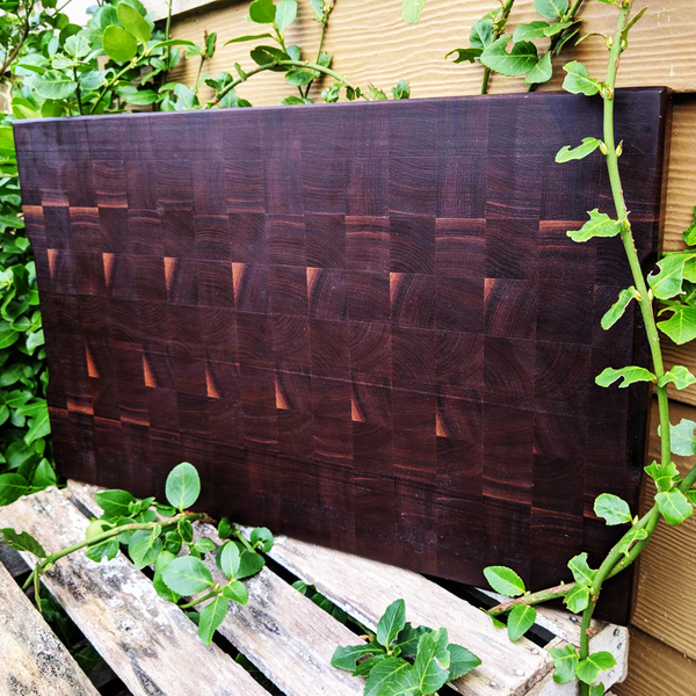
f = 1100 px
Calculate the distance from the pallet slat at [275, 628] to the weathered wood plank at [421, 609].
a) 181 millimetres
b) 56 millimetres
c) 31 millimetres
d) 100 millimetres
d
Please verify whether the lens is less than 600 millimetres from the weathered wood plank at [421, 609].
a) Yes
b) No
b
Depth estimate for the pallet slat at [275, 628], please.
a) 4341 millimetres
b) 746 millimetres
c) 1342 millimetres
d) 2414 millimetres
b
The thin green stem at [272, 67] is how far from the green leaf at [624, 375]?
a) 752 millimetres
b) 393 millimetres
c) 205 millimetres
b
